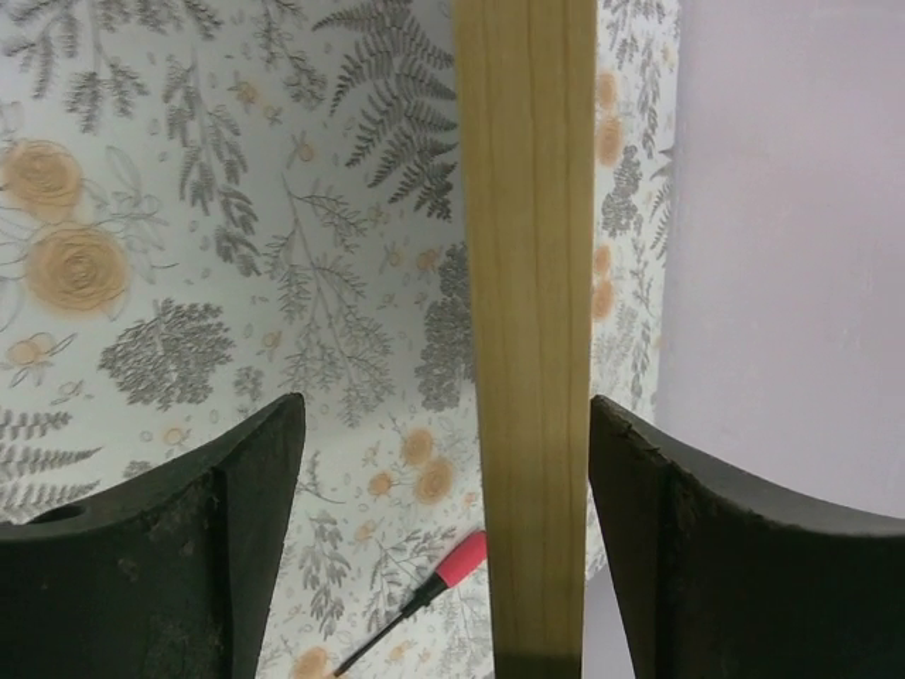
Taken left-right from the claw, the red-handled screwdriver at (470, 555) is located 2 cm right.
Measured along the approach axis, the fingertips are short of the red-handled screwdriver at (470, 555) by 8 cm.
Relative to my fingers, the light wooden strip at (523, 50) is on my right.
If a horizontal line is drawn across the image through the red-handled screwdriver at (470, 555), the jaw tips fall above it.
